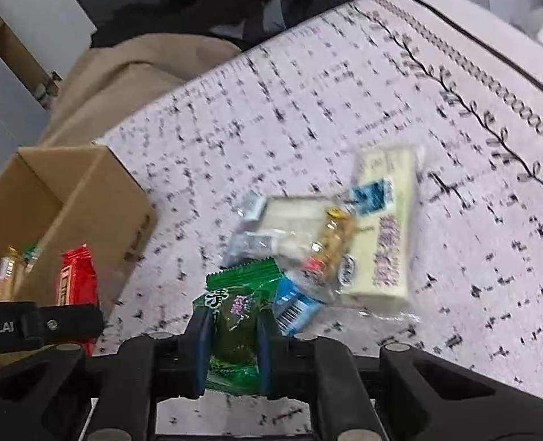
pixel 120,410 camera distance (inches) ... 2.5
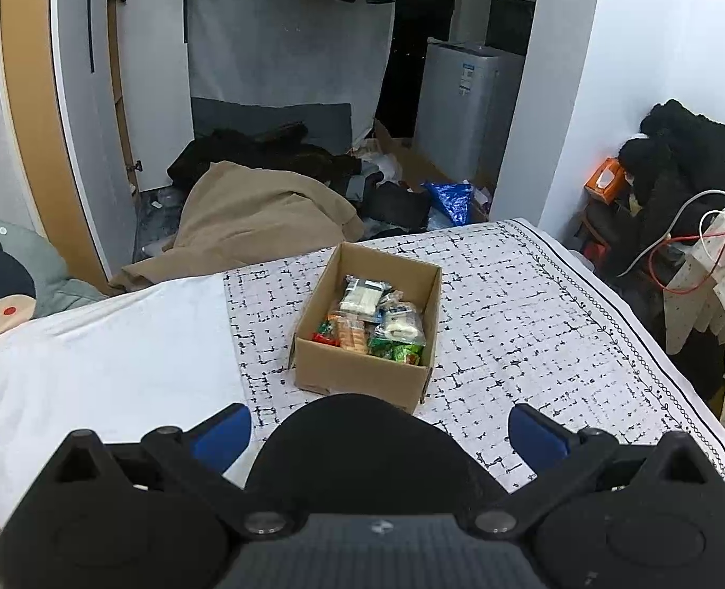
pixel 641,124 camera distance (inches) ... 41.4
